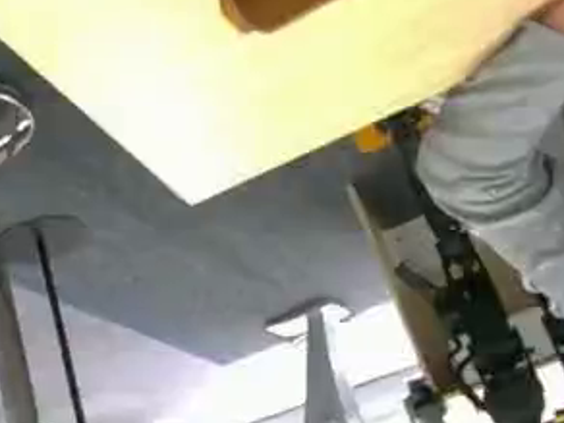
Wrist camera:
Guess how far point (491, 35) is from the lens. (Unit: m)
0.692

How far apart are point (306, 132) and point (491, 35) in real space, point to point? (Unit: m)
0.157

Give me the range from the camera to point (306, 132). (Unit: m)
0.725

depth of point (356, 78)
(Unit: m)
0.677

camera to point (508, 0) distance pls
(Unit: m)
0.656

